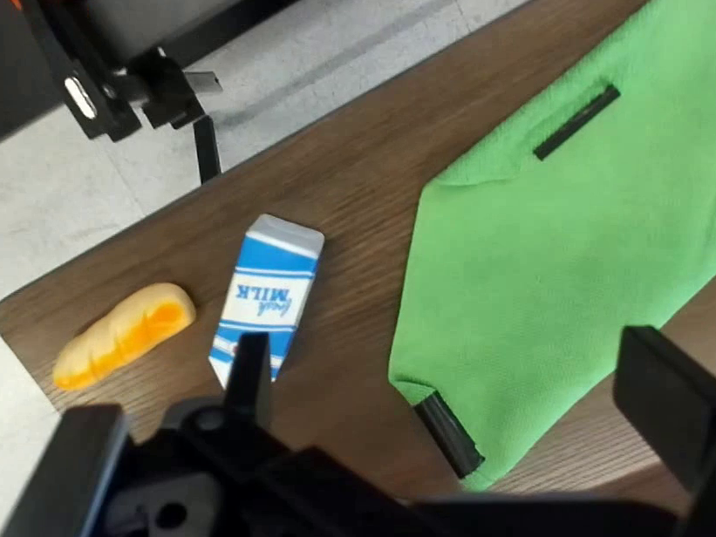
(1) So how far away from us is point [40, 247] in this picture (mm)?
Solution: 1098 millimetres
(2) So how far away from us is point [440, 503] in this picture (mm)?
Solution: 92 millimetres
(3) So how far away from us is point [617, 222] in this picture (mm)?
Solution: 342 millimetres
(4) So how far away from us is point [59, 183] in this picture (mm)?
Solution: 1064 millimetres
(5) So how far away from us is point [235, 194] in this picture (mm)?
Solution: 357 millimetres
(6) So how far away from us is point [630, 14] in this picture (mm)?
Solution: 318 millimetres
